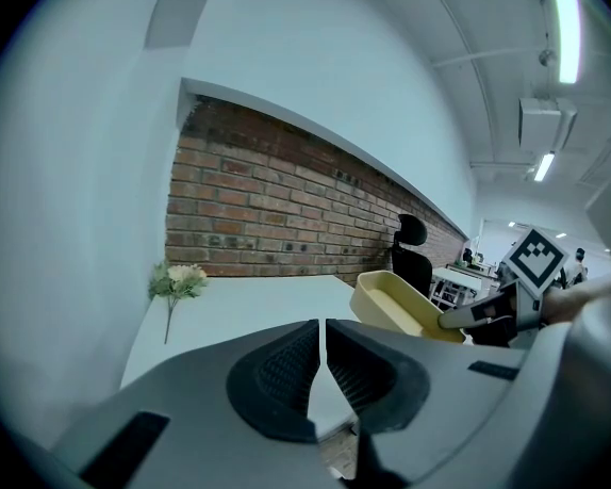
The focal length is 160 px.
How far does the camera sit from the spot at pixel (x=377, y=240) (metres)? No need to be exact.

1.07 metres

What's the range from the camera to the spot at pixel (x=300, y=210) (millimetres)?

743 millimetres

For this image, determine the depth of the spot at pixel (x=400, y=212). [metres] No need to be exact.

1.16 metres

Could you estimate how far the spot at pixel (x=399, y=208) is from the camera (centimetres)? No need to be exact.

115 centimetres

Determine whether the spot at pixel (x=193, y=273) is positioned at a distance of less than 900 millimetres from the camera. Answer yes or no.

Yes

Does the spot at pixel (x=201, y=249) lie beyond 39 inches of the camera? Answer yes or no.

No

